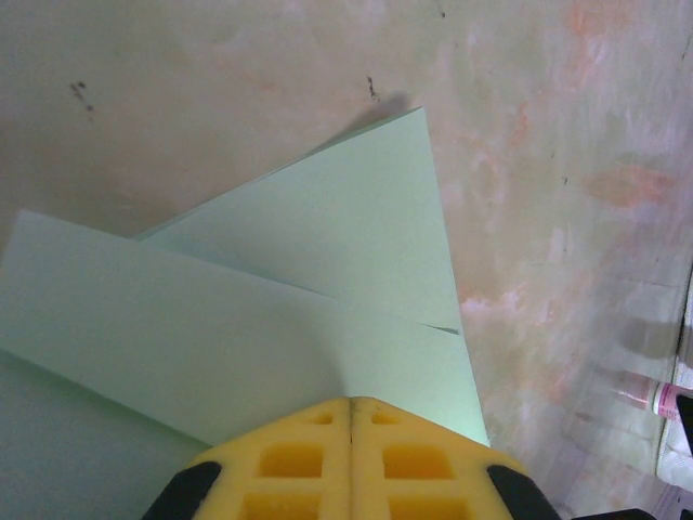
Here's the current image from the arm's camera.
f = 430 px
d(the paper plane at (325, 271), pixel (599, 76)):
153 mm
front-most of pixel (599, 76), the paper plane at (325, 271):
the paper plane at (325, 271)
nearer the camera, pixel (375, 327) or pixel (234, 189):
pixel (234, 189)
